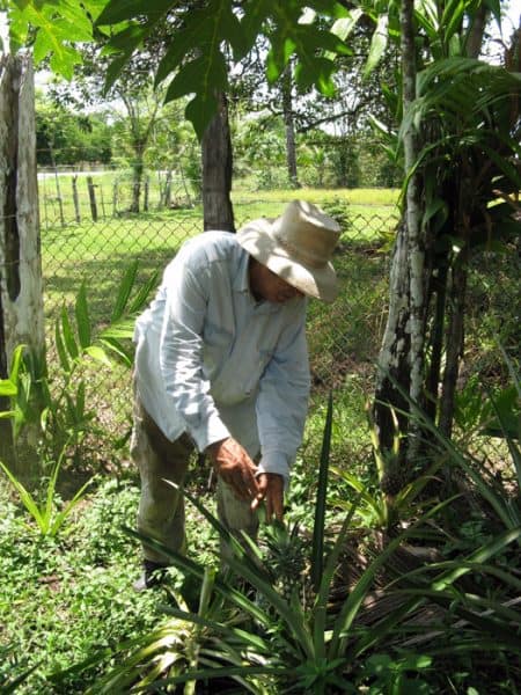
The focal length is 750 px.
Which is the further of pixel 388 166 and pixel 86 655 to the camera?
pixel 388 166

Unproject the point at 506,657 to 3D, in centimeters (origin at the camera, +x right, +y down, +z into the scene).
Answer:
(77, 97, 235)

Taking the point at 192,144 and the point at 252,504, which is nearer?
the point at 252,504

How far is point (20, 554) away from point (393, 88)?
590 cm

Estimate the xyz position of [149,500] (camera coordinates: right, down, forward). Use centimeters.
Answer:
(-48, 66, 326)

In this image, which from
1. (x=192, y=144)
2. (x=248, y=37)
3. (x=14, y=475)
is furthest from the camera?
(x=192, y=144)

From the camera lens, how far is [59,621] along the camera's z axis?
10.1 ft

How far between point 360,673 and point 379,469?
1.44 metres

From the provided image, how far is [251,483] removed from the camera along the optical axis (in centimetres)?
253

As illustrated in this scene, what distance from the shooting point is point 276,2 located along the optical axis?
5.36ft

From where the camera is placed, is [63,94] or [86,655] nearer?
[86,655]

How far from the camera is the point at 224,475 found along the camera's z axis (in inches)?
100.0

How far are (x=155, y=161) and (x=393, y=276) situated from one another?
17378 millimetres

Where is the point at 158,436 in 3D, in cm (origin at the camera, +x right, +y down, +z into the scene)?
(-43, 37, 317)

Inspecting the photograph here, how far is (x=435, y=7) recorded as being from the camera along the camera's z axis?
3133 millimetres

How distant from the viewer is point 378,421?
371cm

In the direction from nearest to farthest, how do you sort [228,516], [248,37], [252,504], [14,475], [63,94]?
[248,37] < [252,504] < [228,516] < [14,475] < [63,94]

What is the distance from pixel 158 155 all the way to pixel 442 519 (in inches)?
714

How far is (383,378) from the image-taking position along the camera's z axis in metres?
3.62

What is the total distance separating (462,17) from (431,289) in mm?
1138

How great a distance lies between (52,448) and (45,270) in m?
6.35

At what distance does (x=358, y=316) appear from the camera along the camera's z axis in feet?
20.2

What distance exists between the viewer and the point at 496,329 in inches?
200
